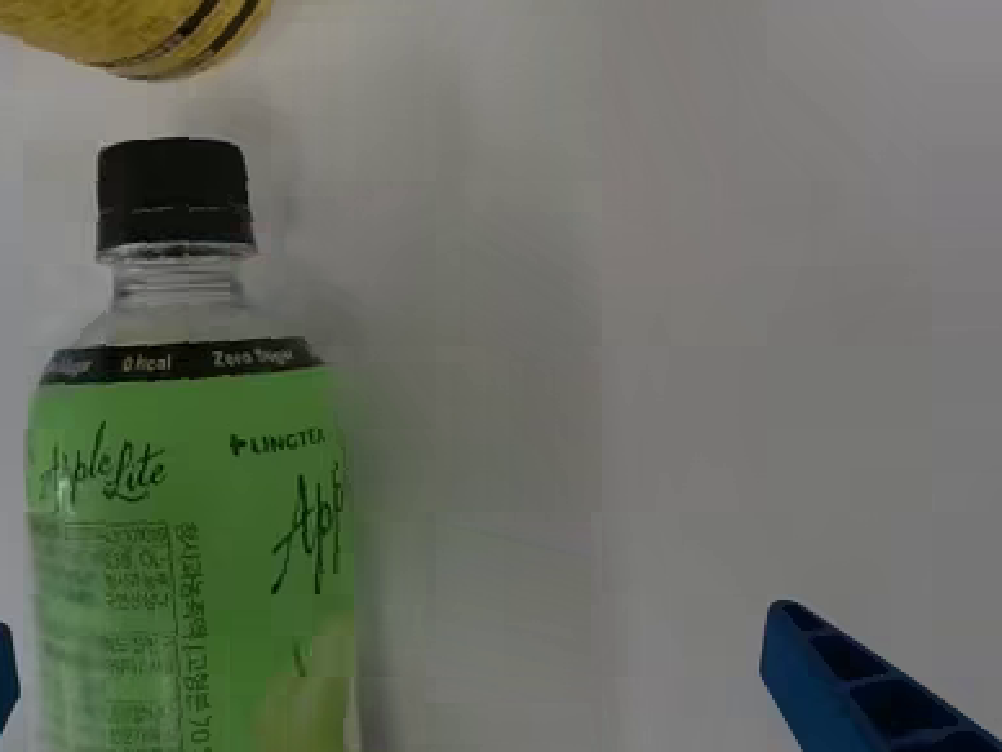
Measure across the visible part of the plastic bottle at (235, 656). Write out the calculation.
True span ≈ 6.0 cm
Endpoints: (41, 670), (355, 649)
Span in pixels = √((355 - 41)² + (670 - 649)²) = 315 px
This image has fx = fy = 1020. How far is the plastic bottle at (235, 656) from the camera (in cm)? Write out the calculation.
Distance = focal length × true span / span in pixels = 1020 × 6.0 / 315 = 19.4 cm
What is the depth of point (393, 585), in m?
0.228
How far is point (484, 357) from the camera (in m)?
0.219
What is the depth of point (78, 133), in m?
0.252
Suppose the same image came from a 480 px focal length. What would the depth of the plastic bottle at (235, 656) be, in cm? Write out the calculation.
Distance = focal length × true span / span in pixels = 480 × 6.0 / 315 = 9.1 cm
